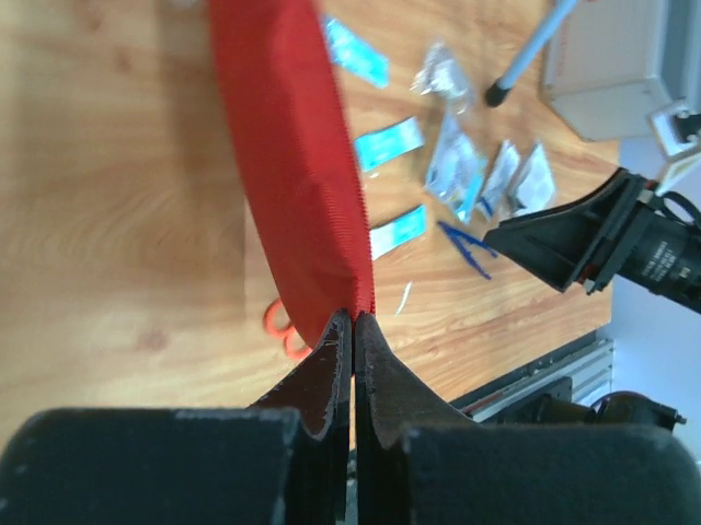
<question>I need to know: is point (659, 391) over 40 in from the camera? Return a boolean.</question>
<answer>False</answer>
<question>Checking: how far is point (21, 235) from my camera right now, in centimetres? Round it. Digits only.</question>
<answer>21</answer>
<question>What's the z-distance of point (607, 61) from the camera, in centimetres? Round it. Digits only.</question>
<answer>50</answer>
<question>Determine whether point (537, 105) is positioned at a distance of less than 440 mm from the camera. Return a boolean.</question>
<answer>False</answer>
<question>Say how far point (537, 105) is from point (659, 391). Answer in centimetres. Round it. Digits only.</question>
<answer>54</answer>
